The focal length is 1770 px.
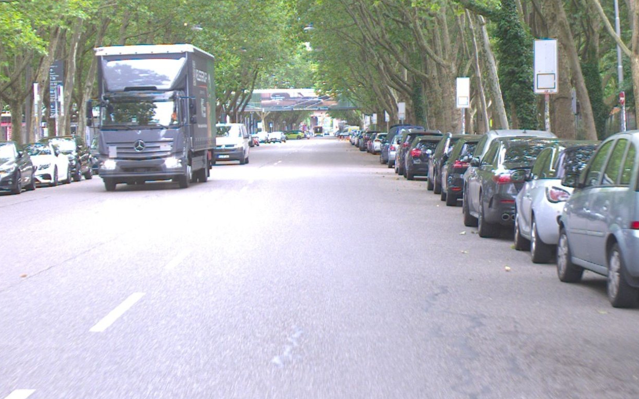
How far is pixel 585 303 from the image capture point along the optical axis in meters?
16.4

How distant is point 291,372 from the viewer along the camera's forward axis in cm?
1100

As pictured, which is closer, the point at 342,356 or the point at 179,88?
the point at 342,356

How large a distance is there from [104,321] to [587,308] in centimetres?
445

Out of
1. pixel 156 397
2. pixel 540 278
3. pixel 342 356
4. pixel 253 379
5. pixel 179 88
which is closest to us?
pixel 156 397

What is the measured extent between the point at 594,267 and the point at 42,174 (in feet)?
105

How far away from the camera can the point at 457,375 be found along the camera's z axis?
11.1 meters

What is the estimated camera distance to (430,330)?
1355 centimetres

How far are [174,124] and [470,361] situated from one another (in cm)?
3543

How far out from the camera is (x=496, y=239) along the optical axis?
25849 millimetres

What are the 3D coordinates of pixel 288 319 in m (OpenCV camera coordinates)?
(-0.25, 0.95, 14.21)

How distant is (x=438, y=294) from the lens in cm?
1670

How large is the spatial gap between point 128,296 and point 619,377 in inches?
236

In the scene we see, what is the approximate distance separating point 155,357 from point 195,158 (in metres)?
35.2

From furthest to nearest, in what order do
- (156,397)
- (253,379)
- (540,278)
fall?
(540,278) → (253,379) → (156,397)

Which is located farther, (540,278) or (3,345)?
(540,278)

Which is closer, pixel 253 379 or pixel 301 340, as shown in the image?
pixel 253 379

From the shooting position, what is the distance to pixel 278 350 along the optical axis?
12.2 metres

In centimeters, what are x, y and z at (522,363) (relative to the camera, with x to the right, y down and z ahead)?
(136, 109, 1193)

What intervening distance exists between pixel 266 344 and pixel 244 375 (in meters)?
1.65

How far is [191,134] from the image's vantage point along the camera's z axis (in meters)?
46.8

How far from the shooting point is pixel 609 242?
54.7 ft

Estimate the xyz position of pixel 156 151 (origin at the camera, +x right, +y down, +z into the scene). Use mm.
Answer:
(-4297, -1265, 46846)
